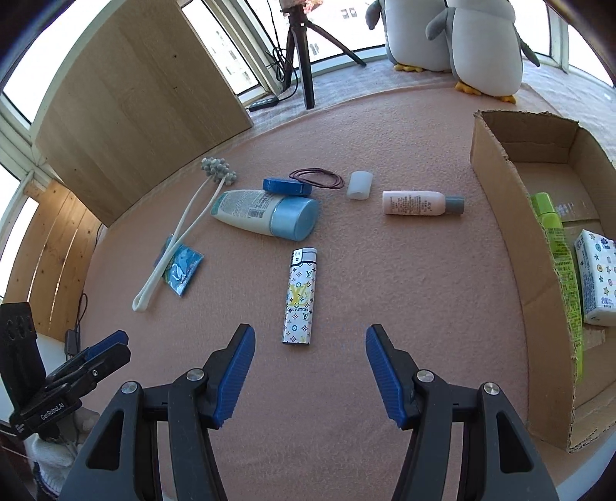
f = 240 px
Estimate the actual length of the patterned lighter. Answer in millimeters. 81 mm
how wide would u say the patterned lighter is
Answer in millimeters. 22 mm
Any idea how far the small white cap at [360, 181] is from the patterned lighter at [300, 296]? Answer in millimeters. 121 mm
